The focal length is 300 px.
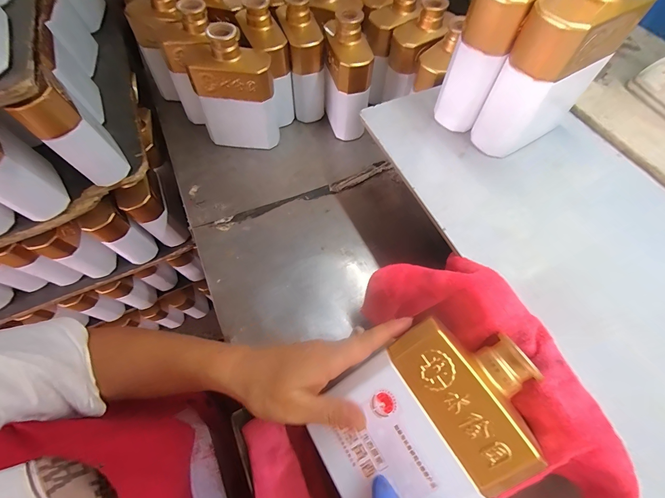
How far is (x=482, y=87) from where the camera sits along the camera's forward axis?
30.7 centimetres

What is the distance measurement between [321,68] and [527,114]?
0.302 metres

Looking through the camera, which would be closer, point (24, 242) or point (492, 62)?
point (492, 62)

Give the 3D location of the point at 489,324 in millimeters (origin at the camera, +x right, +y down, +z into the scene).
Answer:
(120, 58, 231)

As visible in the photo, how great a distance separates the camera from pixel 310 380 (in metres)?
0.228

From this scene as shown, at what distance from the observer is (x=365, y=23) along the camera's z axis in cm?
44.7

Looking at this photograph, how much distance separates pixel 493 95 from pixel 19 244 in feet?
2.224

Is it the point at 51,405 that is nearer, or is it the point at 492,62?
the point at 51,405

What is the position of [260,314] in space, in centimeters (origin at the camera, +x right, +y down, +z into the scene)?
(-8.9, 8.1, 37.0)

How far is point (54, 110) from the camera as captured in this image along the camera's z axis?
1.143 feet

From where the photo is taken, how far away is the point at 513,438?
0.188m

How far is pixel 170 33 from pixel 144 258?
1.258 ft

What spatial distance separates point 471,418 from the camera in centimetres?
19.7

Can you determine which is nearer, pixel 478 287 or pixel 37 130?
pixel 478 287

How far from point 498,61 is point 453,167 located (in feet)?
0.391

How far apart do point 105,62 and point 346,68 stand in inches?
24.72

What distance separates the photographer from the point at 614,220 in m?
0.326

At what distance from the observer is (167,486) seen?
0.223 m

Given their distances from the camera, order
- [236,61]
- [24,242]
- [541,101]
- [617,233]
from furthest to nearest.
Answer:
[24,242] → [236,61] → [617,233] → [541,101]

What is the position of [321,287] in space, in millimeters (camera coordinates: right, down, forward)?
(-14, 49, 388)

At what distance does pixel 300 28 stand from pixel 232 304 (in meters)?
0.397

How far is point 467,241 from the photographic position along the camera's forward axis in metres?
0.413

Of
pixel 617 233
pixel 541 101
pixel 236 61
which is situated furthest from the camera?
pixel 236 61
